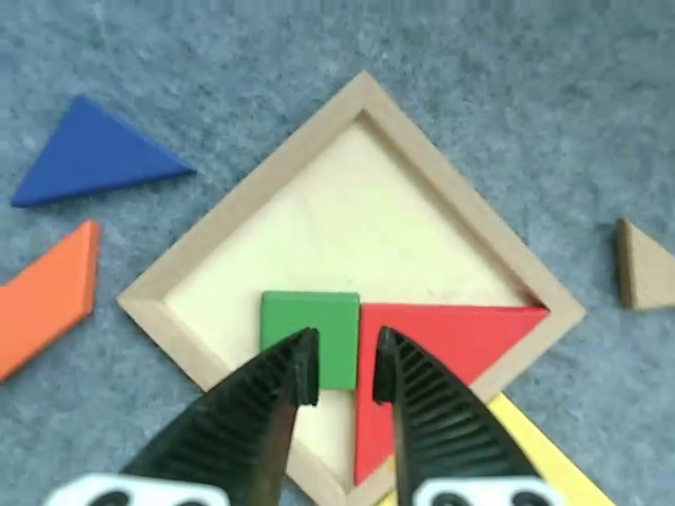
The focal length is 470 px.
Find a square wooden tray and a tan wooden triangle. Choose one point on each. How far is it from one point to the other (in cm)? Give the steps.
Square wooden tray: pixel (364, 93), depth ~ 16.9 cm
Tan wooden triangle: pixel (640, 266), depth ~ 17.1 cm
Difference across the image ~ 11.7 cm
Depth difference = 17.1 - 16.9 = 0.2 cm
Straight-line distance = sqrt(difference across the image**2 + depth difference**2) = sqrt(11.7**2 + 0.2**2) = 11.7 cm
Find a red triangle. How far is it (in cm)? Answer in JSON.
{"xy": [455, 335], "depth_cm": 17.2}
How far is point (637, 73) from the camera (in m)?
0.179
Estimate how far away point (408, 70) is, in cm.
17.7
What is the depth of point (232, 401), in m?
0.095
